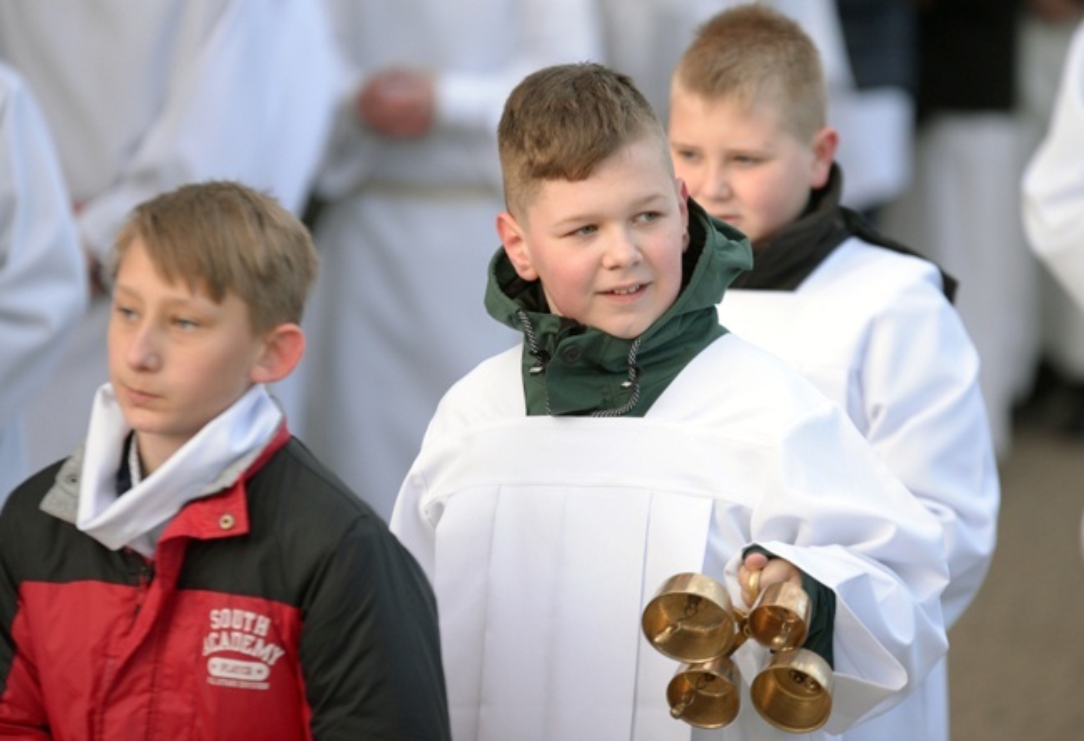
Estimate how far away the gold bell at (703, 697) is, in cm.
562.5
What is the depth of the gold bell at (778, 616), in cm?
537.1
